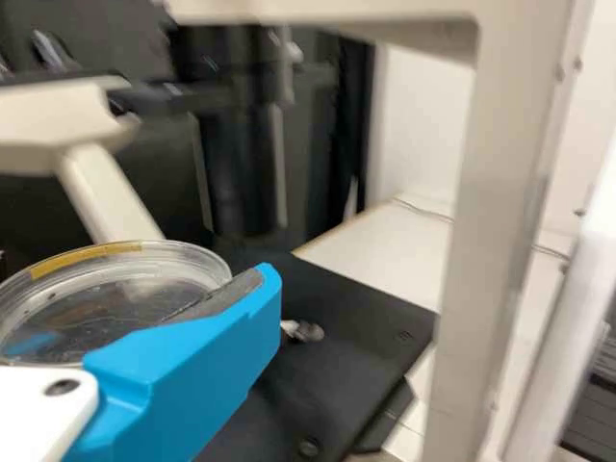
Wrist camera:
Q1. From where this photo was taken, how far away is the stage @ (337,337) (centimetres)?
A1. about 28.3 cm

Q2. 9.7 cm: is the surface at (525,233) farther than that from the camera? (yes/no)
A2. yes

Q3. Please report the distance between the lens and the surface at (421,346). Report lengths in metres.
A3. about 0.274 m

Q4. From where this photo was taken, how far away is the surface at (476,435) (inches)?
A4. about 7.5 in

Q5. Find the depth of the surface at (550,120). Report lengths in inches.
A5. about 5.1 in

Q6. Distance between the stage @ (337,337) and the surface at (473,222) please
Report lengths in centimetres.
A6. about 15.6 cm

